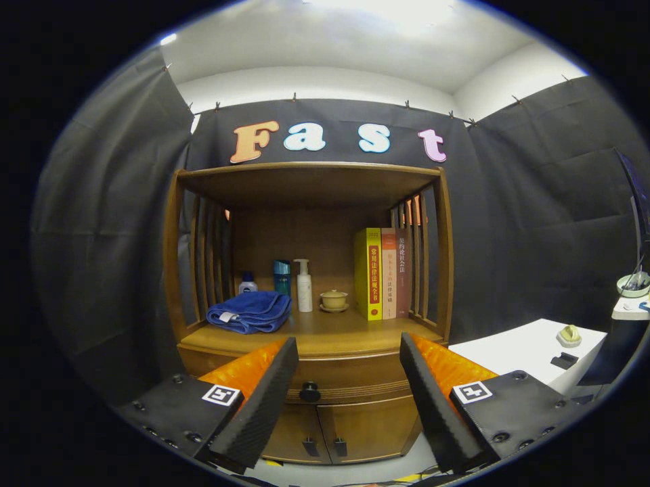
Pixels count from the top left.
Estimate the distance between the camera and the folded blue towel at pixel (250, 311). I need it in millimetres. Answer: 505 millimetres
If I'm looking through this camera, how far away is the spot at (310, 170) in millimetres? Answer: 448 millimetres
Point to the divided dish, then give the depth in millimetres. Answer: Not in view
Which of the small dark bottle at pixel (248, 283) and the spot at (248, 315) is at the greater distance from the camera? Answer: The small dark bottle at pixel (248, 283)
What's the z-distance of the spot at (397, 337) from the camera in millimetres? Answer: 433 millimetres
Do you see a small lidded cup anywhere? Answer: Yes
